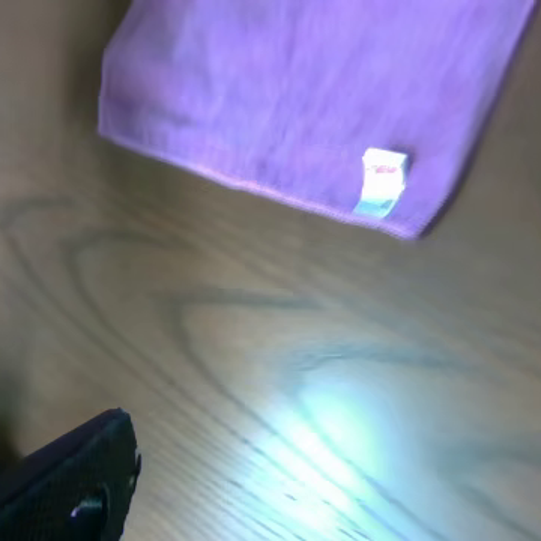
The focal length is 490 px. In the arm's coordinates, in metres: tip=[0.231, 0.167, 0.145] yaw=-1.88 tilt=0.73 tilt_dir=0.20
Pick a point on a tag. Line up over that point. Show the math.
Tag: pixel (382, 188)
Where the gripper would land: (465, 397)
Offset right in the picture ~ -0.037 m
Offset up in the picture ~ 0.107 m
Picture right, in the arm's axes = (cos(yaw), sin(yaw)) = (cos(-1.88), sin(-1.88)) = (-0.304, -0.953)
Picture up, in the arm's axes = (-sin(yaw), cos(yaw)) = (0.953, -0.304)
Move = offset right * picture right + offset up * picture up = -0.037 * (-0.304, -0.953) + 0.107 * (0.953, -0.304) = (0.113, 0.003) m
Target = tip + move = (0.231, 0.167) + (0.113, 0.003) = (0.344, 0.170) m
Distance to move = sqrt(0.113**2 + 0.003**2) = 0.113 m
Lined up before the move (within 0.02 m)? 0.113 >= 0.02, so no
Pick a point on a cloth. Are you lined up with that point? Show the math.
Cloth: pixel (256, 89)
Where the gripper would land: (465, 397)
Offset right in the picture ~ -0.118 m
Offset up in the picture ~ 0.184 m
Picture right, in the arm's axes = (cos(yaw), sin(yaw)) = (cos(-1.88), sin(-1.88)) = (-0.304, -0.953)
Picture up, in the arm's axes = (-sin(yaw), cos(yaw)) = (0.953, -0.304)
Move = offset right * picture right + offset up * picture up = -0.118 * (-0.304, -0.953) + 0.184 * (0.953, -0.304) = (0.211, 0.057) m
Target = tip + move = (0.231, 0.167) + (0.211, 0.057) = (0.442, 0.224) m
Distance to move = sqrt(0.211**2 + 0.057**2) = 0.219 m
Lined up (within 0.02 m)? 0.219 >= 0.02, so no
